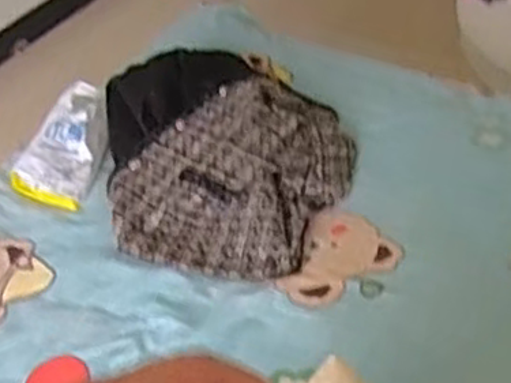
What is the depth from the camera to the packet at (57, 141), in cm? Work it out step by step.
Edge pixels: (97, 87), (36, 202)
True size parallel to the image plane ~ 20.7 cm
Size in pixels = sqrt((97 - 36)**2 + (202 - 87)**2) = 130 px
Focal length ~ 860 px
Depth = focal length * true size / size in pixels = 860 * 20.7 / 130 = 136.9 cm
